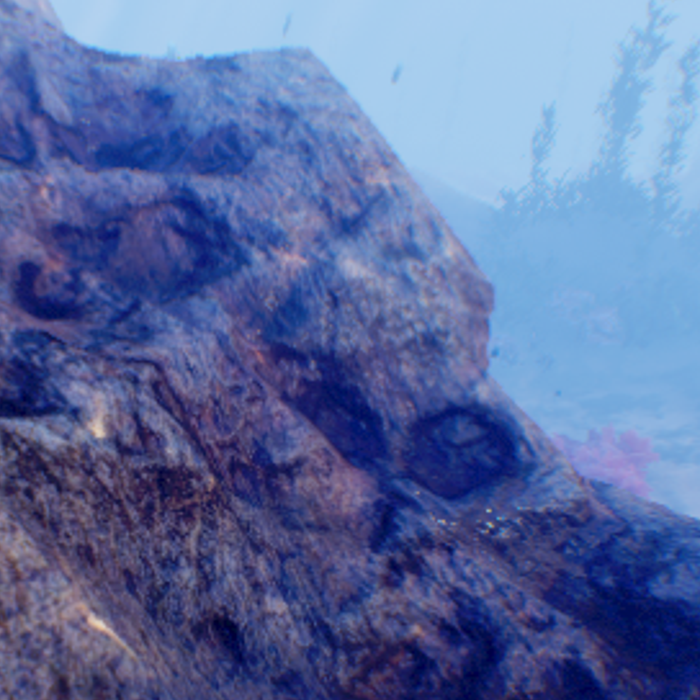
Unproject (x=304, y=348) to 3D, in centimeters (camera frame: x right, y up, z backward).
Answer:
(-32, -3, -544)

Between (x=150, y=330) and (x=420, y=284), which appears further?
(x=420, y=284)

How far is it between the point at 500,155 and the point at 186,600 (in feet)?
246

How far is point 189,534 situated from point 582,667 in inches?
82.6

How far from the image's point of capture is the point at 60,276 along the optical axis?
481 centimetres

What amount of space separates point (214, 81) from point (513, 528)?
433cm

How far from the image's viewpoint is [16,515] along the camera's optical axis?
2.83 metres

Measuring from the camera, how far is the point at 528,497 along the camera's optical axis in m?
5.17

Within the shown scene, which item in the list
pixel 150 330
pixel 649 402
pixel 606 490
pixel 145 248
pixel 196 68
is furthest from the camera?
pixel 649 402

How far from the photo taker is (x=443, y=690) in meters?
3.90

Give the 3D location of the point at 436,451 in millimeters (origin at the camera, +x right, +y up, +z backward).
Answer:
(535, -696, -5486)

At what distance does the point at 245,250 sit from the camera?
5588mm

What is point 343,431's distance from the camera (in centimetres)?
534

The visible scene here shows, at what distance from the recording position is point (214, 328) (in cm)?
487

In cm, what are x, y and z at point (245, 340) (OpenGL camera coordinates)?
(-65, 3, -506)

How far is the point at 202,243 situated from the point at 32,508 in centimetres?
294

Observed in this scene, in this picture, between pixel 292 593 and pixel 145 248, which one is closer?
pixel 292 593

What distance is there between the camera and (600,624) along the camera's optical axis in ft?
15.0

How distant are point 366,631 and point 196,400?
1.48 m

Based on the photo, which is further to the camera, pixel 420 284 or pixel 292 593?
pixel 420 284

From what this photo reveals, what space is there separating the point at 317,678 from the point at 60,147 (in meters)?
4.13

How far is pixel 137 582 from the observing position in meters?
3.36

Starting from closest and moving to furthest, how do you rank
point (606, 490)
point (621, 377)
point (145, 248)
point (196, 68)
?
point (145, 248)
point (606, 490)
point (196, 68)
point (621, 377)
